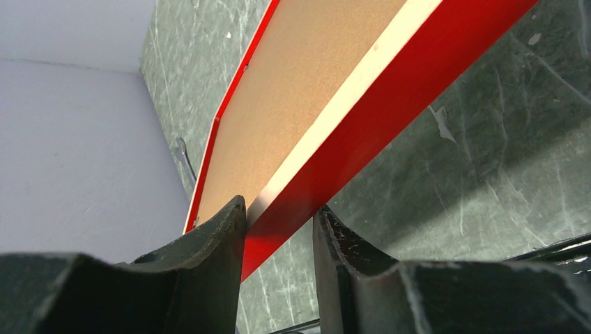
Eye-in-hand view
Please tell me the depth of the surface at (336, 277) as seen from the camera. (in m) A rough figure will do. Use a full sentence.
Seen from the camera, the surface at (336, 277) lies at a depth of 0.07 meters.
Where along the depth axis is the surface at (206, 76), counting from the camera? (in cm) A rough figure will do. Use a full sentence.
The distance between the lens and the surface at (206, 76) is 54 centimeters.
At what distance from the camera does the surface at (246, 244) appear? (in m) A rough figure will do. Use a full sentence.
The surface at (246, 244) is at a depth of 0.14 meters.
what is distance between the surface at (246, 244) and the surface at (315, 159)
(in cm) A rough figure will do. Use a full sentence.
The surface at (246, 244) and the surface at (315, 159) sit about 6 centimeters from each other.
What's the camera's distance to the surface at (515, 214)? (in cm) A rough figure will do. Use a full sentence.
In this image, the depth of the surface at (515, 214) is roughly 23 centimeters.
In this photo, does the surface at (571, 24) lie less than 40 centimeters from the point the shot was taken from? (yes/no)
yes
